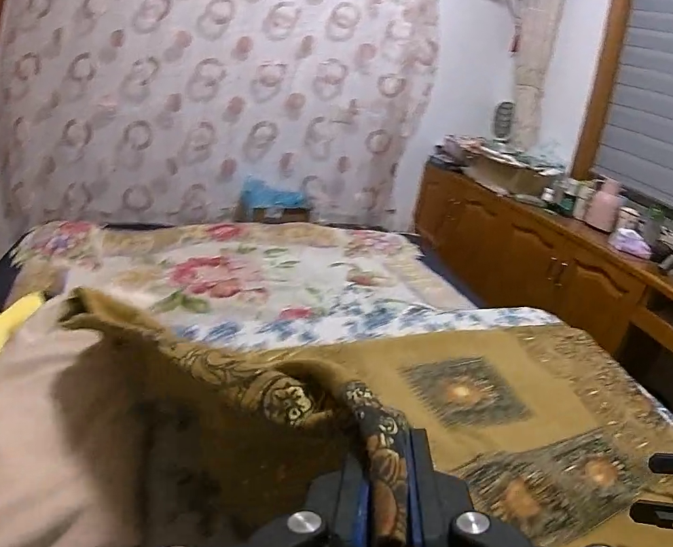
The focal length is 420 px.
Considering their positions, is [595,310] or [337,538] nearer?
[337,538]

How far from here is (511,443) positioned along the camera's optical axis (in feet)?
0.999

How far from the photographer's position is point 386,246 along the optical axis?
1.578m

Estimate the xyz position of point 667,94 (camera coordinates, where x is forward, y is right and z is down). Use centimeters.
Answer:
(134.4, 145.2, -90.7)

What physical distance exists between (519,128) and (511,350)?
79.55 inches

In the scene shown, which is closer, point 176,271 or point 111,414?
point 111,414

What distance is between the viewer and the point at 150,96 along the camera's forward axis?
1.742 m

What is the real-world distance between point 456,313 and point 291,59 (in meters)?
1.831

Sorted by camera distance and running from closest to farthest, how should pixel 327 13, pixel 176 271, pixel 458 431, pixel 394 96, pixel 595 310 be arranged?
pixel 458 431
pixel 176 271
pixel 595 310
pixel 327 13
pixel 394 96

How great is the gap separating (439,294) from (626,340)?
71.6 cm

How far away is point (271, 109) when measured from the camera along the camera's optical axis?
78.53 inches

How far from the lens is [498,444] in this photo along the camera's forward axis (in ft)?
0.990

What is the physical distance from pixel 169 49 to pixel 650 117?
7.408ft

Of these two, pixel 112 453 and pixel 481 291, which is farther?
pixel 481 291

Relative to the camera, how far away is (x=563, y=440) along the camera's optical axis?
1.026ft

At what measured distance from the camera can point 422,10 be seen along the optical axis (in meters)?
1.954

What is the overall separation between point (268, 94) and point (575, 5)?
174.1 cm

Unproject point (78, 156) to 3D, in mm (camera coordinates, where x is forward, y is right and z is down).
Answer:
(1714, -1266, -608)

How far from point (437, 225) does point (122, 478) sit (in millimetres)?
2252

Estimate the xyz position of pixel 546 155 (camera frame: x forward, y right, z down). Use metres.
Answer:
(1.983, 1.089, -0.665)

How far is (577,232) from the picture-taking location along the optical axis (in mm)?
1463

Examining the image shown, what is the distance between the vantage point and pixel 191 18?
1.648m

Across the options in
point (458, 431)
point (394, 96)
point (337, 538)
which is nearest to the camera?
point (337, 538)
